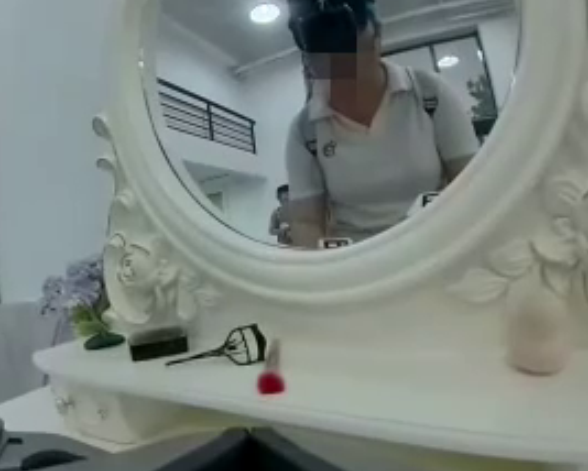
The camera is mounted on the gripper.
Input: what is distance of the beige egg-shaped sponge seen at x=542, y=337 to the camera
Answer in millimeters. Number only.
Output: 201
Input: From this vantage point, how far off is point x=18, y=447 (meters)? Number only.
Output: 0.128
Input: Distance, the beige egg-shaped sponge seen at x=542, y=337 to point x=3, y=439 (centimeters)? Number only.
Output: 34.8
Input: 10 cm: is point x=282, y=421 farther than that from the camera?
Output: Yes
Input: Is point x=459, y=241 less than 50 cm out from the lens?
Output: Yes
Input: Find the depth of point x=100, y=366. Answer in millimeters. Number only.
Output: 303
